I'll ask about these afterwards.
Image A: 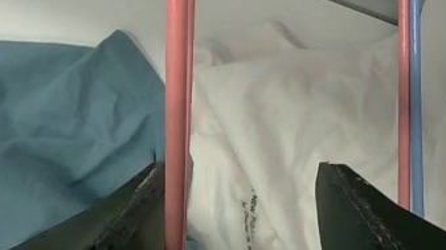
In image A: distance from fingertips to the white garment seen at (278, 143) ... 0.322 metres
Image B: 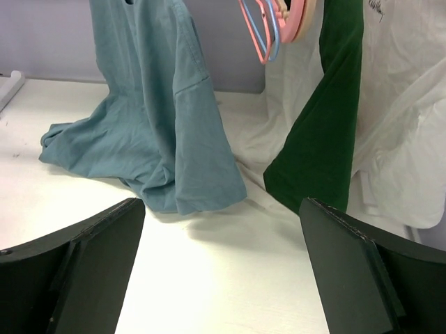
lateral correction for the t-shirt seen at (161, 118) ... Left
